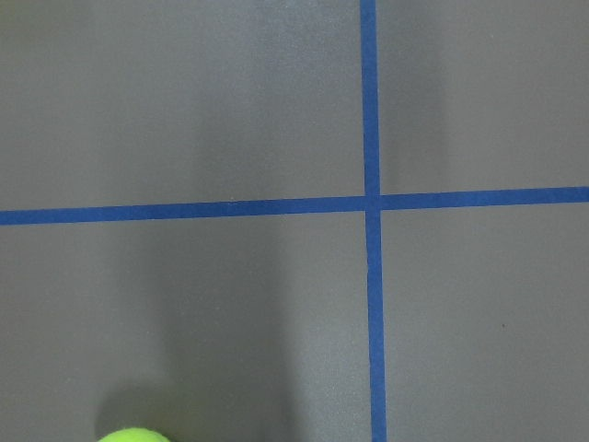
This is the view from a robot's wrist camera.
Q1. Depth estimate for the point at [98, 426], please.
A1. ~304 mm.

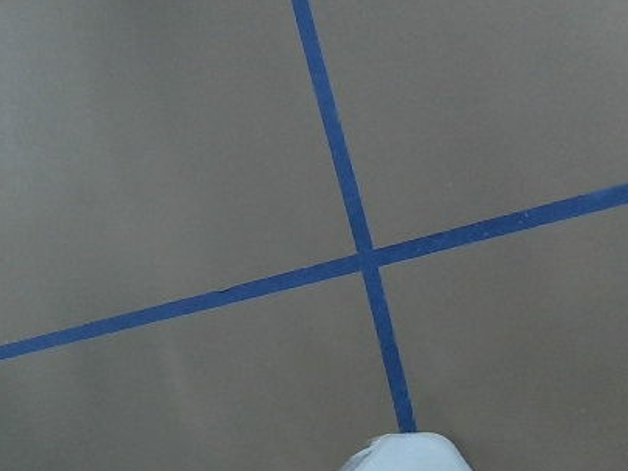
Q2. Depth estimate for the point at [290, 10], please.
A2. ~431 mm.

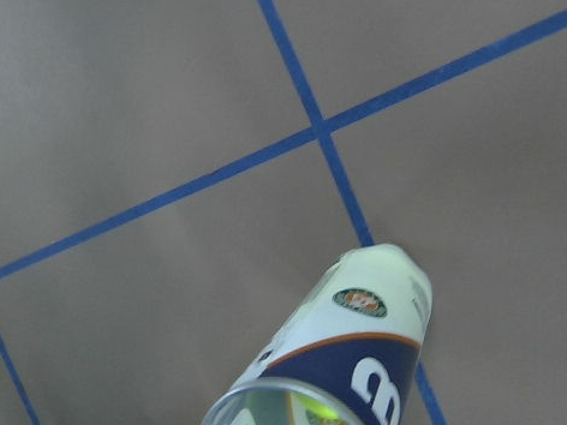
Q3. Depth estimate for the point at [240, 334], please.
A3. ~459 mm.

